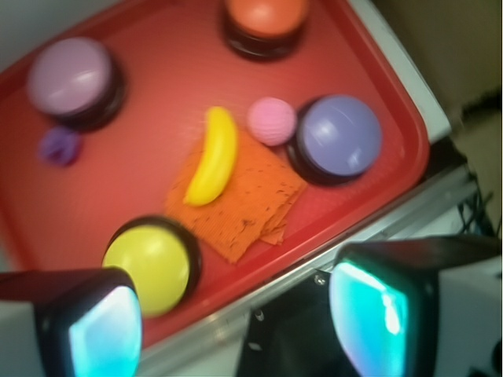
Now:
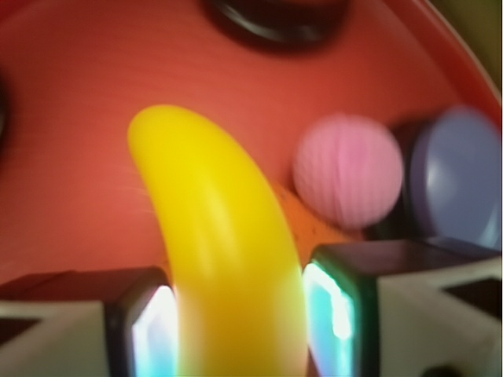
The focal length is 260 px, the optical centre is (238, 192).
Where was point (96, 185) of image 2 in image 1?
[169, 115]
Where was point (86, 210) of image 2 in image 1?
[164, 126]
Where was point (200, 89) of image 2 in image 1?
[220, 72]
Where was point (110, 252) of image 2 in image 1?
[173, 145]
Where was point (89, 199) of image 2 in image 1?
[166, 121]
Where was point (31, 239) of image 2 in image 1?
[140, 136]
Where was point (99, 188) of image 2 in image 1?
[170, 117]
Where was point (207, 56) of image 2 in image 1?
[226, 54]
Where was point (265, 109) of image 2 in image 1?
[252, 84]
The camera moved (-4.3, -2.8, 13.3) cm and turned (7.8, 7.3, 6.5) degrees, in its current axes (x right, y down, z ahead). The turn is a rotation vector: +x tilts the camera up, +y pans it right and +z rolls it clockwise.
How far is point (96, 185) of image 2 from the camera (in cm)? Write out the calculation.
Same point in image 1: (169, 115)
Lens distortion: small
With the camera's turn undone = (169, 115) rotated by (-7.8, -7.3, -6.5) degrees = (128, 160)
Shift in x = 128 − 96 = 32 px
Pixels from centre = 128 − 238 = -110 px
Depth = (focal length × move right − pixels from centre × move ahead) ÷ shift = (260 × (-4.3) − (-110) × 13.3) ÷ 32 = (-1118 − (-1463)) ÷ 32 = 345 ÷ 32 = 10.8 cm
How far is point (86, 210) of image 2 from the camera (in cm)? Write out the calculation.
Same point in image 1: (164, 126)
Lens distortion: small
With the camera's turn undone = (164, 126) rotated by (-7.8, -7.3, -6.5) degrees = (124, 171)
Shift in y = 171 − 210 = -39 px
Pixels from centre = 171 − 192 = -21 px
Depth = (focal length × move down − pixels from centre × move ahead) ÷ shift = (260 × (-2.8) − (-21) × 13.3) ÷ (-39) = (-728 − (-279.3)) ÷ (-39) = -448.7 ÷ (-39) = 11.5 cm
